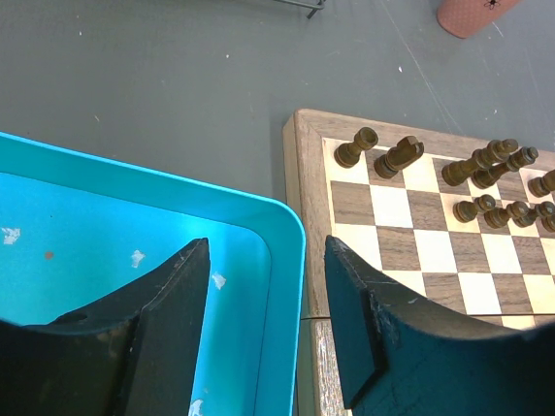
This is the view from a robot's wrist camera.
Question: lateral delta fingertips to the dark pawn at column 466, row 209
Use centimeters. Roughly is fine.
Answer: right: 15cm

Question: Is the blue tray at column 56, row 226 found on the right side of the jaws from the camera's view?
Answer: no

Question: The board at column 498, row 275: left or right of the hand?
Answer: right

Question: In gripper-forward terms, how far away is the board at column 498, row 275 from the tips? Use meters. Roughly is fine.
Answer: ~0.05m

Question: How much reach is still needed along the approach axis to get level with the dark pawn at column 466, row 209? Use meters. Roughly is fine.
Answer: ~0.09m

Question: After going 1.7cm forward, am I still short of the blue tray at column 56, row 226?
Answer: yes

